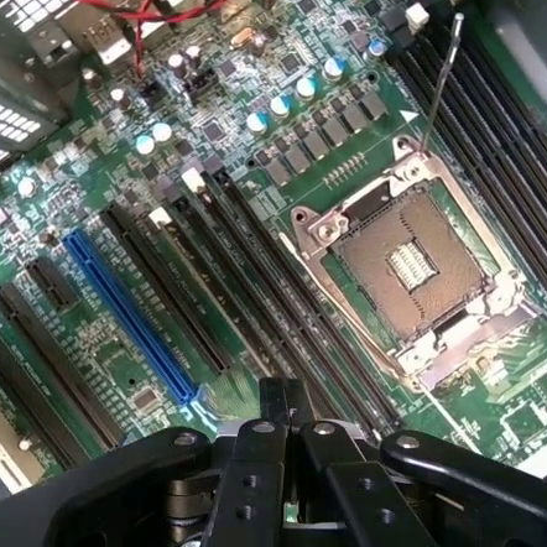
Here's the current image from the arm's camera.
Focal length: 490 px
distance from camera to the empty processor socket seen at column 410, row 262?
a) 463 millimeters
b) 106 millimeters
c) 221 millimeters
c
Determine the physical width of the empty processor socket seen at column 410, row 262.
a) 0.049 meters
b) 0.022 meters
a
